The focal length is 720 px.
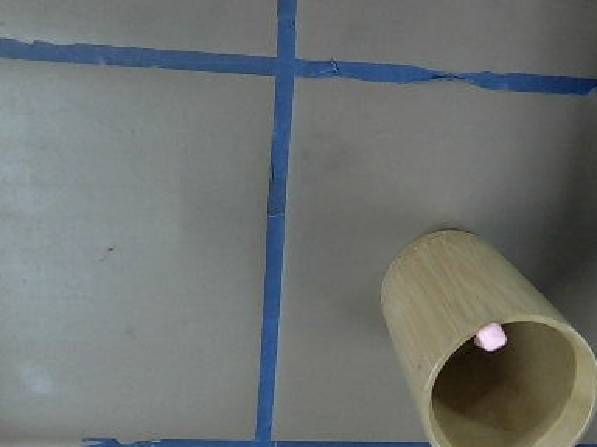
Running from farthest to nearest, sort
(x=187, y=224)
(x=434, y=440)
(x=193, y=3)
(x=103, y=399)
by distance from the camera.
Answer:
(x=103, y=399)
(x=187, y=224)
(x=193, y=3)
(x=434, y=440)

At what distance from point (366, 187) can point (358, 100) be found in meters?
0.050

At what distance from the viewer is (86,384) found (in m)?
0.443

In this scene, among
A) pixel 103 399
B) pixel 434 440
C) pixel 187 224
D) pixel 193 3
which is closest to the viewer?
pixel 434 440

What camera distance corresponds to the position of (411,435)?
0.461 metres

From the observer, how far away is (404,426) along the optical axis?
1.504 feet

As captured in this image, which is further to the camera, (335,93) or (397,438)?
(397,438)

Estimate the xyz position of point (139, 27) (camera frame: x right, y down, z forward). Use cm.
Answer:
(-8.3, -10.3, 38.4)

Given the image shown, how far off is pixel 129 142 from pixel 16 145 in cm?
6.0

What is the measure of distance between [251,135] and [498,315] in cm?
17.4

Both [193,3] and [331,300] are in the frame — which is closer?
[193,3]

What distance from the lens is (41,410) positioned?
44.8 centimetres

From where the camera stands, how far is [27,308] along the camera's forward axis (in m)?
0.428

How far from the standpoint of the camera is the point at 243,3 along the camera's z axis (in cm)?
38.2

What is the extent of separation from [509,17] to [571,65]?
0.046m

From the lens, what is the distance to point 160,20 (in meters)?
0.383

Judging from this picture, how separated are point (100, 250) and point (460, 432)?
0.223m

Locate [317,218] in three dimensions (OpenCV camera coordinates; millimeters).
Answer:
(11, -3, 417)

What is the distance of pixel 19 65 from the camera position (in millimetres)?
389

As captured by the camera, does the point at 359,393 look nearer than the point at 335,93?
No

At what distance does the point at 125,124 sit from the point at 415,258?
0.576 feet

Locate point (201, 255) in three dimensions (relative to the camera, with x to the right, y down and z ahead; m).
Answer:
(-0.056, 0.018, 0.421)

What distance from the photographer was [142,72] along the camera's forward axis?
0.391 m
